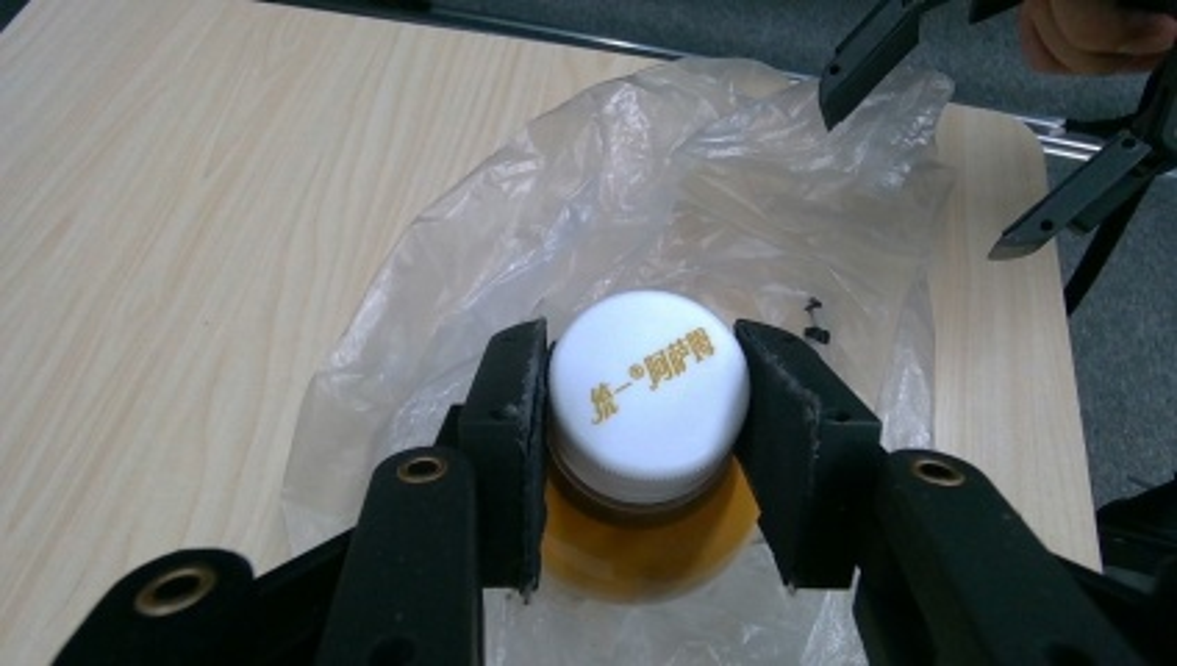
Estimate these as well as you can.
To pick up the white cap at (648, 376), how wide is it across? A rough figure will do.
3 centimeters.
